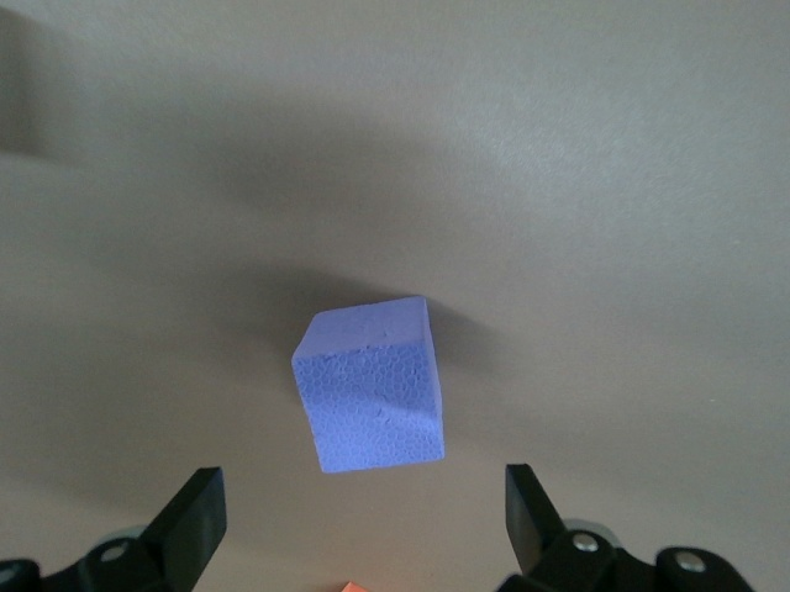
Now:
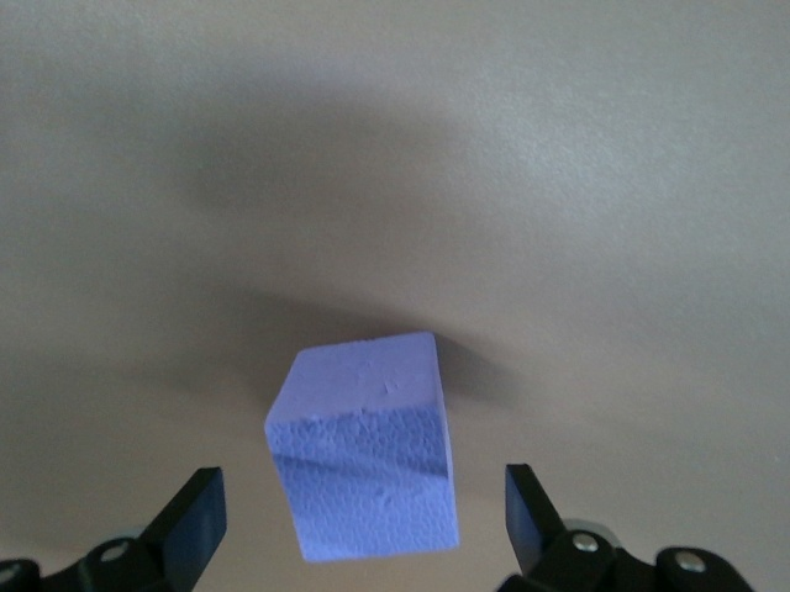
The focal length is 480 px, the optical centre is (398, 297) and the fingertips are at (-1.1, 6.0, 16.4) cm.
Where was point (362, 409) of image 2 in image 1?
[367, 346]
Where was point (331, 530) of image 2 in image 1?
[343, 446]
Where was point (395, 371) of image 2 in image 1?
[393, 322]
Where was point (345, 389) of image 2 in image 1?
[353, 334]
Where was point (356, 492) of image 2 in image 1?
[362, 413]
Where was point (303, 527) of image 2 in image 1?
[321, 442]
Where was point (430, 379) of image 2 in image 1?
[419, 325]
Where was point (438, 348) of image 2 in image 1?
[429, 310]
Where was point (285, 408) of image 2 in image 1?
[307, 348]
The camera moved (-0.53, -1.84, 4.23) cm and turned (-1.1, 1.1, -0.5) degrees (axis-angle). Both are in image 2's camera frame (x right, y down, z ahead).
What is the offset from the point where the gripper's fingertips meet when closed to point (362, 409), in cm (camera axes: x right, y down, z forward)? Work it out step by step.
Same point in image 1: (367, 346)
Lens distortion: small
With the camera's turn undone = (367, 346) rotated by (1.1, -1.1, 0.5) degrees = (357, 336)
Parallax in y = 336 − 409 = -73 px
Pixels from centre = 336 − 297 = 39 px
Depth = (focal length × move down − pixels from centre × move ahead) / parallax = (480 × (-1.84) − 39 × 4.23) / (-73) = (-883.2 − 164.97) / (-73) = -1048.17 / (-73) = 14.4 cm
Right of the camera = (x − centre x) × depth / focal length = (362 − 398) × 14.4 / 480 = -1.1 cm
Down from the camera = (y − centre y) × depth / focal length = (409 − 297) × 14.4 / 480 = 3.4 cm
Offset = (right, down, depth) − fingertips = (-1.1, 3.4, 14.4) − (-1.1, 6.0, 16.4) = (0.0, -2.6, -2.0) cm
If I closed now, would that point be between the fingertips? no
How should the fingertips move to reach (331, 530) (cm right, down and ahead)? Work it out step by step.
Same point in image 1: (343, 446)
Lens distortion: small
With the camera's turn undone = (343, 446) rotated by (1.1, -1.1, 0.5) degrees = (333, 436)
Parallax in y = 436 − 530 = -94 px
Pixels from centre = 436 − 297 = 139 px
Depth = (focal length × move down − pixels from centre × move ahead) / parallax = (480 × (-1.84) − 139 × 4.23) / (-94) = (-883.2 − 587.97) / (-94) = -1471.17 / (-94) = 15.7 cm
Right of the camera = (x − centre x) × depth / focal length = (331 − 398) × 15.7 / 480 = -2.2 cm
Down from the camera = (y − centre y) × depth / focal length = (530 − 297) × 15.7 / 480 = 7.6 cm
Offset = (right, down, depth) − fingertips = (-2.2, 7.6, 15.7) − (-1.1, 6.0, 16.4) = (-1.1, 1.6, -0.7) cm
If I closed now, would that point be between the fingertips? maybe
